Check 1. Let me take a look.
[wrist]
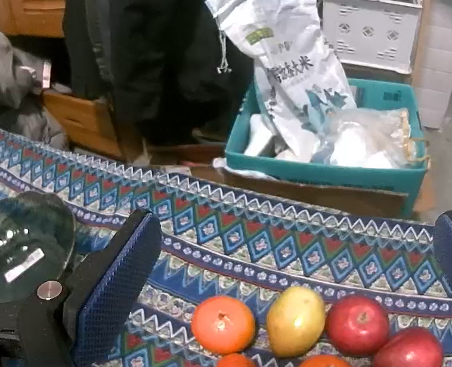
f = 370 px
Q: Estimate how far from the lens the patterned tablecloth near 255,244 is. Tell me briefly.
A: 47.9 cm.
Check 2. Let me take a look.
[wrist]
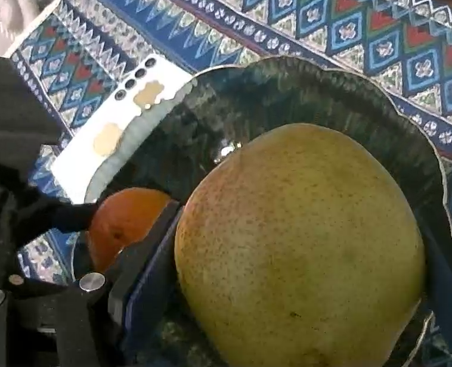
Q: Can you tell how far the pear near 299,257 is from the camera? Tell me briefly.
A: Estimated at 7.8 cm.
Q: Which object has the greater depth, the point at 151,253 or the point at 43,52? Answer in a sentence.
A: The point at 43,52 is further.
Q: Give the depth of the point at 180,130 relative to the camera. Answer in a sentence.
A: I'd estimate 31.4 cm.
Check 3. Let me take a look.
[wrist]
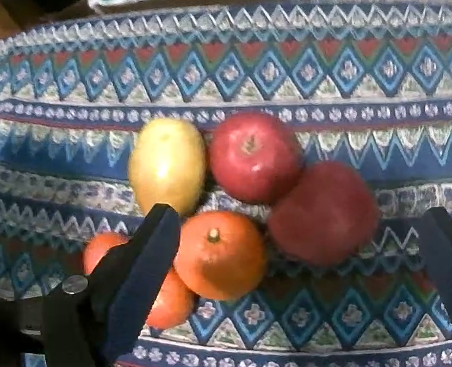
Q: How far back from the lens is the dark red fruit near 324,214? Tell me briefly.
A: Approximately 21.8 cm.
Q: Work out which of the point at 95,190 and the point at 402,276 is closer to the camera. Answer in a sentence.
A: The point at 402,276 is the nearer one.
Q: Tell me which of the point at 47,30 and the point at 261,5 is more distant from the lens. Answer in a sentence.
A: That's the point at 47,30.
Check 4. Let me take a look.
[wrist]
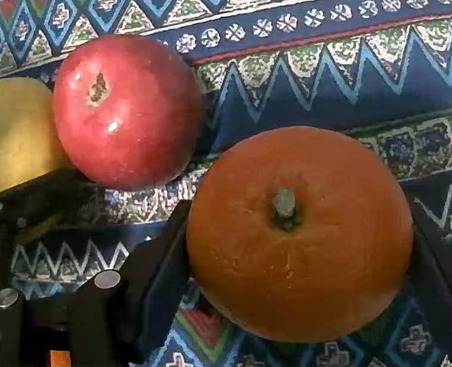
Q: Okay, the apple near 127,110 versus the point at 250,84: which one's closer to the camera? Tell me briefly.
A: Going with the apple near 127,110.
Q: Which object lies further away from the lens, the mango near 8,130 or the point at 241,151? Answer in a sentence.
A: The mango near 8,130 is deeper.
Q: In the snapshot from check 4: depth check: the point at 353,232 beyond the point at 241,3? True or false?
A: False.
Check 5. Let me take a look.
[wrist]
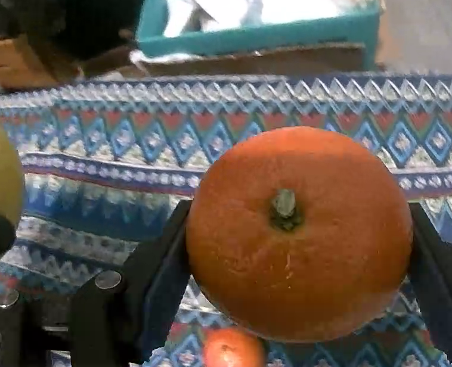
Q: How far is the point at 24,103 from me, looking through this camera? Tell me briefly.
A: Close to 45.3 cm.
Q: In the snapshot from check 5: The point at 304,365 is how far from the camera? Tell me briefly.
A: Approximately 26.6 cm.
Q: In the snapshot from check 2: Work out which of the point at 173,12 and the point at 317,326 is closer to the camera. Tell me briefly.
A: The point at 317,326, by the look of it.
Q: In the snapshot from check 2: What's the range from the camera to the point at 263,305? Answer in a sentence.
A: The camera is 7.9 cm from the point at 263,305.
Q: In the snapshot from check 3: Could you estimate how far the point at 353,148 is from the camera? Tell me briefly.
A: About 28.6 cm from the camera.
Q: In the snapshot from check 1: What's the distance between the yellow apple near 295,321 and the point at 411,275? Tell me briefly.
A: 17.3 cm
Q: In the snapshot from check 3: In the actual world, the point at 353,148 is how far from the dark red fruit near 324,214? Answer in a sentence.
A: I get 9.3 cm.
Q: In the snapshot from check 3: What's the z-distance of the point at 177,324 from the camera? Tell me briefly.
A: Maybe 25.4 cm.
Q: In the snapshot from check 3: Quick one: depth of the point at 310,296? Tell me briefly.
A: 25.9 cm or so.
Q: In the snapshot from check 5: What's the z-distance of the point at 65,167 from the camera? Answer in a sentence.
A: It's about 38.3 cm away.
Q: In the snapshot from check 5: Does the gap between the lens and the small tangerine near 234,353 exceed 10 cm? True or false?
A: True.
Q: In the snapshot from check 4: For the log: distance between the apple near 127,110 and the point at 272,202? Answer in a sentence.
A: They're about 7.3 cm apart.
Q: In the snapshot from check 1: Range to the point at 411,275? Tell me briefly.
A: Roughly 41.0 cm from the viewpoint.
